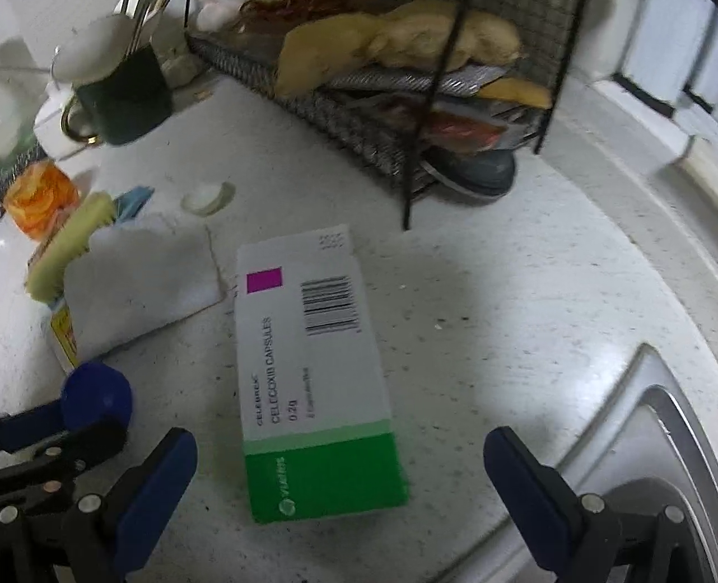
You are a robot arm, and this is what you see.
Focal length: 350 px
| 3D dist the white medicine box at (311, 363) to the point at (474, 167) | 0.134 metres |
| the white medicine box at (311, 363) depth value | 0.141 metres |
| farther from camera (the point at (474, 167) vs the point at (378, 490)) | the point at (474, 167) |
| the point at (135, 234) distance from lens | 0.170 metres |
| farther from viewpoint the point at (237, 320) vs the point at (348, 547) | the point at (237, 320) |
| the point at (556, 324) depth from viewpoint | 0.150 metres |
| camera depth of the point at (246, 116) | 0.232 metres |
